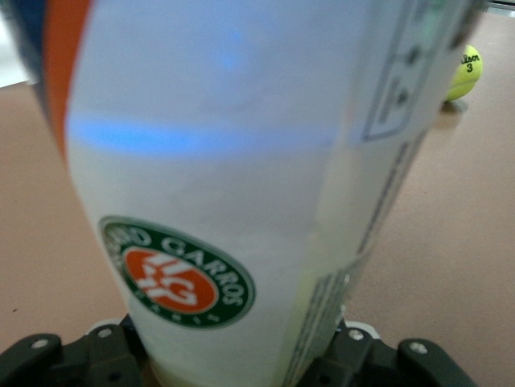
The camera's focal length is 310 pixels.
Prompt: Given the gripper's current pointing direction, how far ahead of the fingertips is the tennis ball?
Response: 212 millimeters.

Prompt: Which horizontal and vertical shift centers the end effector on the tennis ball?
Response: That's 251 millimeters to the right and 186 millimeters up.

